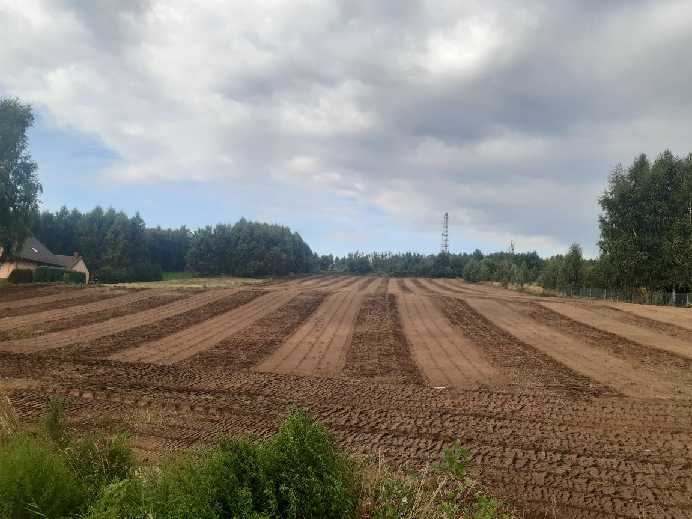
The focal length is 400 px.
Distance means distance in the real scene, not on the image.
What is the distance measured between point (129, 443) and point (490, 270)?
63566 mm

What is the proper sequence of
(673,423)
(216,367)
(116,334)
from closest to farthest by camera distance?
(673,423), (216,367), (116,334)

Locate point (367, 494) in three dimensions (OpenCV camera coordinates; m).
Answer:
(0.21, 2.22, 3.82)

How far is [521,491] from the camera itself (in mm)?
5188

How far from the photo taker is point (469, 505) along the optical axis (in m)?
4.68

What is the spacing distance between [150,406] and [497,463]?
21.3 feet

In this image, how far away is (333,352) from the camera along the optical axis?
45.5 ft

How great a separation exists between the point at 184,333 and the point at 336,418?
35.9 feet

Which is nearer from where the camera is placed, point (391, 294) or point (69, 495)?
point (69, 495)

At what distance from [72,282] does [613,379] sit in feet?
121

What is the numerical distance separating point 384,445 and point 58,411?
14.7 feet

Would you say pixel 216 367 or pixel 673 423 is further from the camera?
pixel 216 367

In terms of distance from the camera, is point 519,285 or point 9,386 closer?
point 9,386

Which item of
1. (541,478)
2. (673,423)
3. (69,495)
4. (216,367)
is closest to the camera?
(69,495)

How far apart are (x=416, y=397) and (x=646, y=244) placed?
3034 cm

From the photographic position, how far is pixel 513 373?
11477mm

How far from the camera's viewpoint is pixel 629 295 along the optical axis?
31359 millimetres

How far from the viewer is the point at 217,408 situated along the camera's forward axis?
8070 millimetres

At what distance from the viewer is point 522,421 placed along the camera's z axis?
762 cm

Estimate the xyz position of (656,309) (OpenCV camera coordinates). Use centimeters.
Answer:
(1825, 294, 2369)

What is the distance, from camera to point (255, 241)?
66125 mm

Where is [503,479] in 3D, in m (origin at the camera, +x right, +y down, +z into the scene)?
(2.13, 2.97, 5.46)

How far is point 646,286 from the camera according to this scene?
102 ft
